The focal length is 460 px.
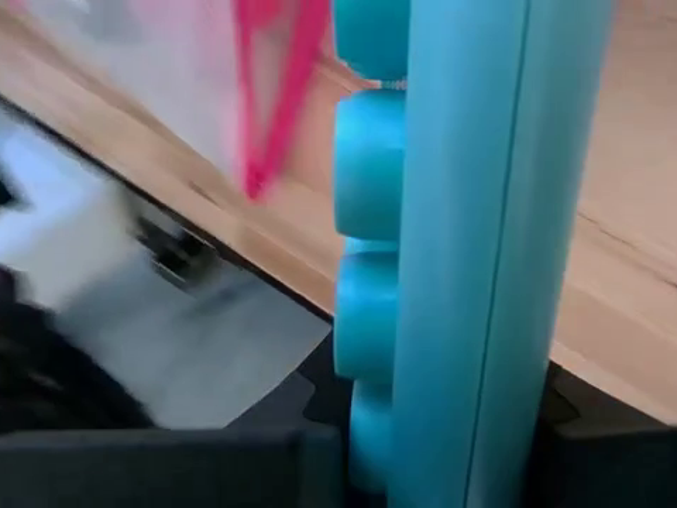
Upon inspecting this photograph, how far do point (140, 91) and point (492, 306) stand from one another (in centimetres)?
35.4

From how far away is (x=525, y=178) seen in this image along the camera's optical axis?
4.5 cm

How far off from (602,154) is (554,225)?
157 mm

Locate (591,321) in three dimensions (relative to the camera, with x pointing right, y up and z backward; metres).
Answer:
(0.136, -0.036, -0.235)

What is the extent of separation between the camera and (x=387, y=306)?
0.196 ft

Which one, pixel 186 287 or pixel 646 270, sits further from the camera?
pixel 186 287

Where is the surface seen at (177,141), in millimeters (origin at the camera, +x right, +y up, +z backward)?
(-125, 87, -366)

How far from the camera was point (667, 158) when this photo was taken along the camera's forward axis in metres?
0.161

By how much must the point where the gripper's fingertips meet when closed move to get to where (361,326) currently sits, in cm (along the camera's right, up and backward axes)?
(-1.6, 0.9, 4.7)

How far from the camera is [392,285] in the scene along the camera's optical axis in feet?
0.199

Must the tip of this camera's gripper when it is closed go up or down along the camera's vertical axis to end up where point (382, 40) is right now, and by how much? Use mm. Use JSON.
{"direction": "up", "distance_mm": 46}

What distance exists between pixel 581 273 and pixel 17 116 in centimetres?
59.4

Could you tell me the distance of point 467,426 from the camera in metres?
0.054

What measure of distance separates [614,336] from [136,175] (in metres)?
0.422

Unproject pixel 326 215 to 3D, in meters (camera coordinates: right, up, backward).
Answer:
(-0.007, 0.026, -0.312)

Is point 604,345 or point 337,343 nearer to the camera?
point 337,343

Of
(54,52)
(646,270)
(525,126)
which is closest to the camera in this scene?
(525,126)

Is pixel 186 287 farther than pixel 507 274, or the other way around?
pixel 186 287

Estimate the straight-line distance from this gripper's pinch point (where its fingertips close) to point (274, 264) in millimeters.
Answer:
309

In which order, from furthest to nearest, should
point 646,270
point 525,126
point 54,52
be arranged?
point 54,52 > point 646,270 > point 525,126

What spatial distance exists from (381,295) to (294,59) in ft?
0.680

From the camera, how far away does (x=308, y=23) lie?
21.7 cm

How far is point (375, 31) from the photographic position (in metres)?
0.057

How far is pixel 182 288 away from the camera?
0.421m

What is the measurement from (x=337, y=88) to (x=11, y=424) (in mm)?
405

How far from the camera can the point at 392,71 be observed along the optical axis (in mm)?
60

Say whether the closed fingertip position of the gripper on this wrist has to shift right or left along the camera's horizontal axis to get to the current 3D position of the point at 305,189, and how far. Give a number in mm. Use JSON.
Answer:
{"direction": "left", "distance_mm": 40}
